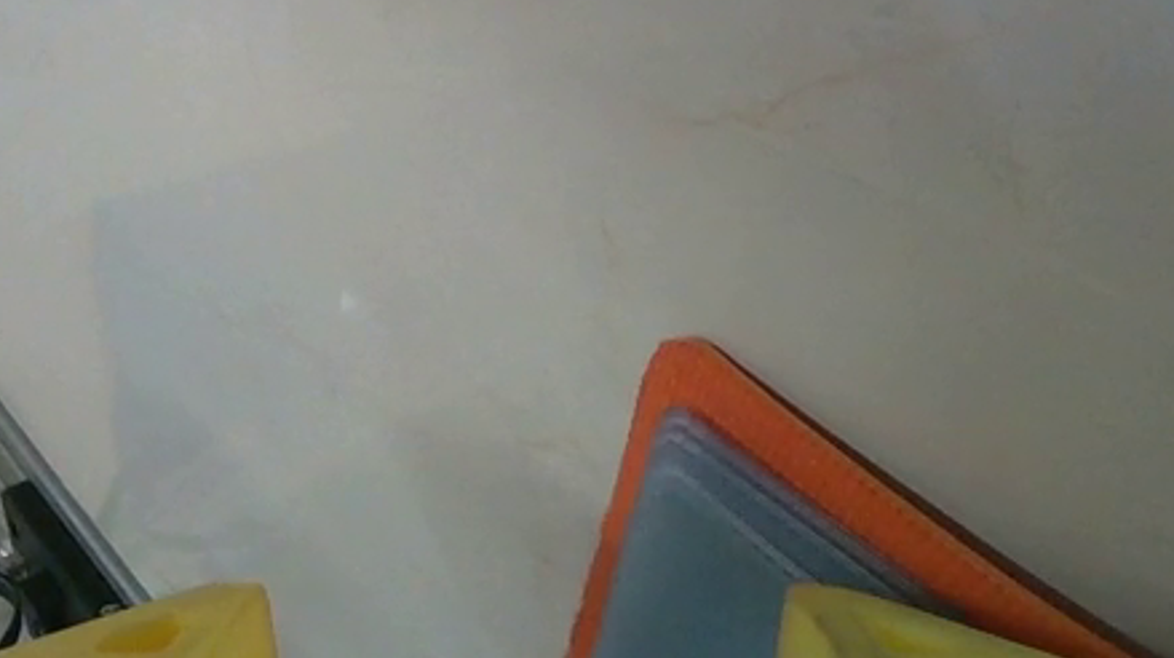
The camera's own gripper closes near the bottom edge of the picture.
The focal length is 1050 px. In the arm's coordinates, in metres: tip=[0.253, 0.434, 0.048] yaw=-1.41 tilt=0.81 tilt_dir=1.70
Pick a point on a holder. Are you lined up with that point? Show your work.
Holder: pixel (731, 605)
Going straight down, the gripper lands at: (718, 496)
Gap right in the image ≈ 0.004 m
Gap up in the image ≈ -0.013 m
Image right, in the arm's axes = (cos(yaw), sin(yaw)) = (cos(-1.41), sin(-1.41)) = (0.160, -0.987)
Image up, in the arm's axes = (-sin(yaw), cos(yaw)) = (0.987, 0.160)
Move = gap right × image right + gap up × image up = 0.004 × (0.160, -0.987) + (-0.013) × (0.987, 0.160) = (-0.012, -0.006) m
Goal = tip + move = (0.253, 0.434) + (-0.012, -0.006) = (0.241, 0.428) m
Length of the move = √((-0.012)² + (-0.006)²) = 0.013 m
Lined up (within 0.02 m)? 0.013 < 0.02, so yes
